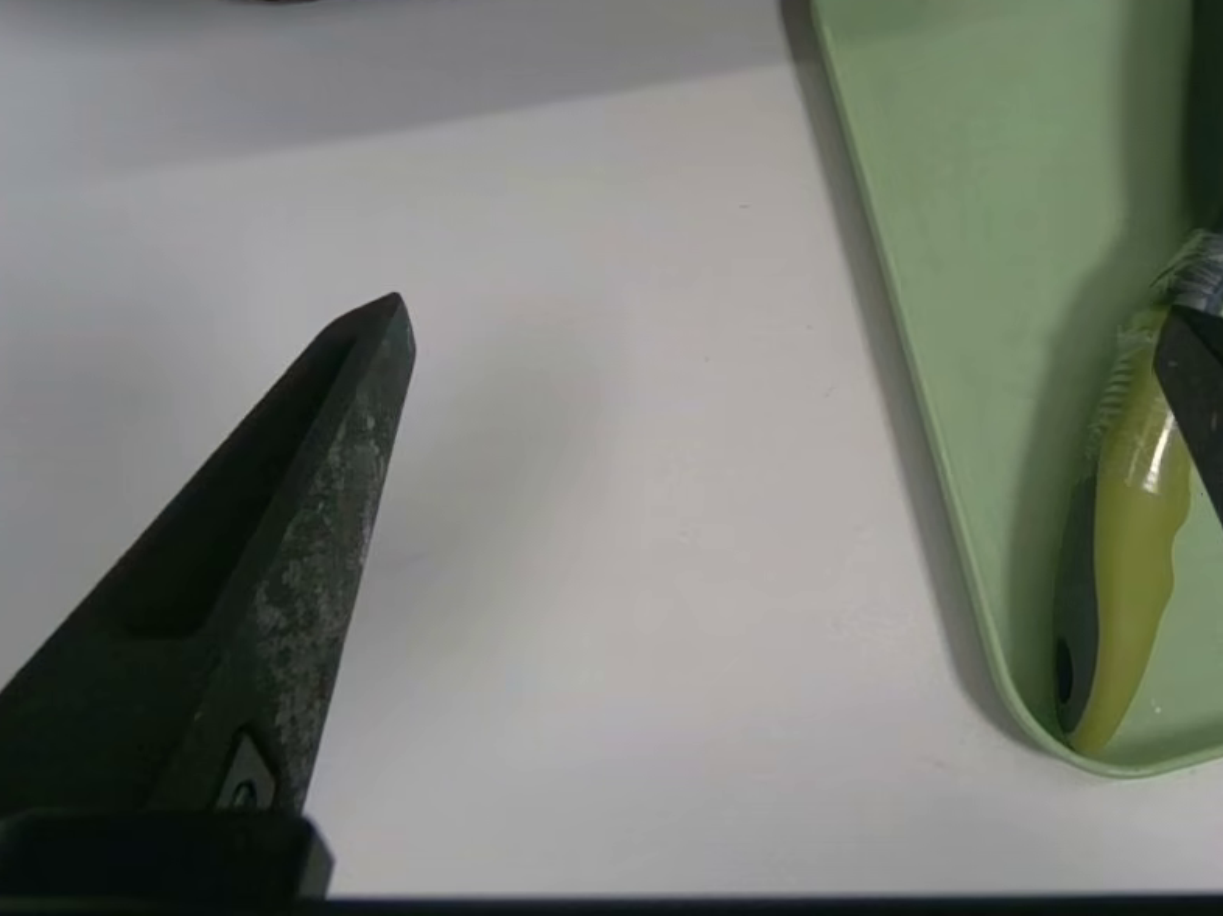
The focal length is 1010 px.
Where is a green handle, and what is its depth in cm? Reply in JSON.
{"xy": [1144, 451], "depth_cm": 26.1}
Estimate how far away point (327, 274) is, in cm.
29.1
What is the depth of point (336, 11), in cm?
31.4
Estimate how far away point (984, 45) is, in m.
0.321
